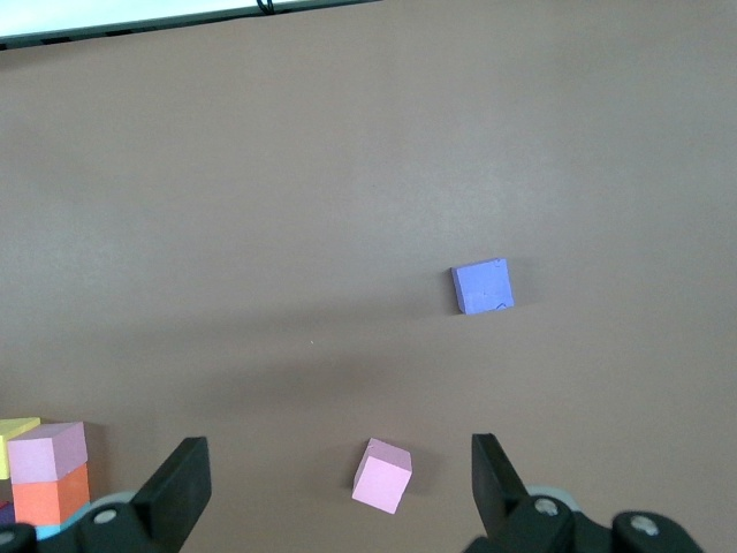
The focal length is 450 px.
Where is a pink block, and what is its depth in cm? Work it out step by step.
Position in the image: (385, 469)
Edge pixels: (371, 504), (394, 446)
Size in pixels = sqrt((394 - 371)^2 + (504 - 446)^2) = 62 px
True size ≈ 7.8 cm
Depth = focal length * true size / size in pixels = 450 * 7.8 / 62 = 56.6 cm
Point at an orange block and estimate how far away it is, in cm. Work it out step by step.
Position in the image: (44, 504)
Edge pixels: (48, 481), (60, 523)
Size in pixels = sqrt((60 - 48)^2 + (523 - 481)^2) = 44 px
True size ≈ 5.9 cm
Depth = focal length * true size / size in pixels = 450 * 5.9 / 44 = 60.3 cm
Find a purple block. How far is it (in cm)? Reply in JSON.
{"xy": [44, 454], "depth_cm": 58.7}
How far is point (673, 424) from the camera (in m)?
0.60
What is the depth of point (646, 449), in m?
0.61
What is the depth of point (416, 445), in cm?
62.1
